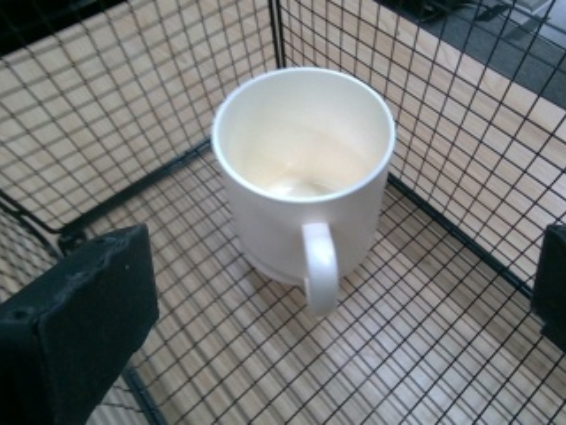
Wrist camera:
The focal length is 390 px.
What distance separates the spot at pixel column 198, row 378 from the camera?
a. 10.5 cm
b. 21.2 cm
b
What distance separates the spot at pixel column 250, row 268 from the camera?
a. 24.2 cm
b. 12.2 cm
a
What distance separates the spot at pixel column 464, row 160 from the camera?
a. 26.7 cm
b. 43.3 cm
a
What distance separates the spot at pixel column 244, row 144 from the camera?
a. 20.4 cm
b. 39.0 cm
a
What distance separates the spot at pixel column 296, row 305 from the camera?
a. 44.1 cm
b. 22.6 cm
b
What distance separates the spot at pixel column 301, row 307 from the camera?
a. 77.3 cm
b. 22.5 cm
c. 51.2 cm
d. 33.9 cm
b
